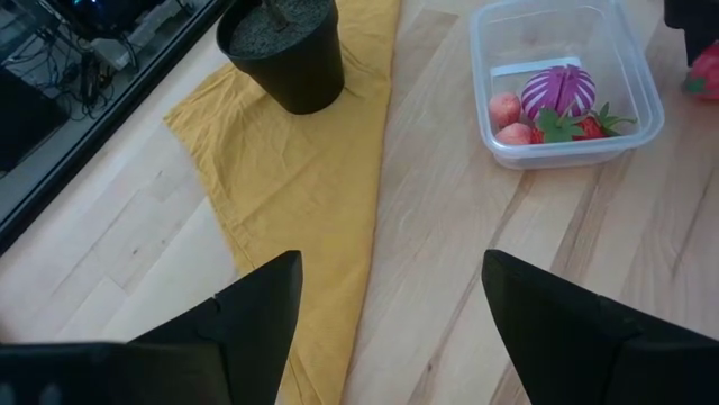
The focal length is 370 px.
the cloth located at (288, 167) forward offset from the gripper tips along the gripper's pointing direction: 26.9 cm
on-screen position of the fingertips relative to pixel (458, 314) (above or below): above
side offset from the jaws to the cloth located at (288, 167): 8.8 cm left
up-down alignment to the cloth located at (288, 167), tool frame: 3.5 cm down
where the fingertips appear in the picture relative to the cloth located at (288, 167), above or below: below
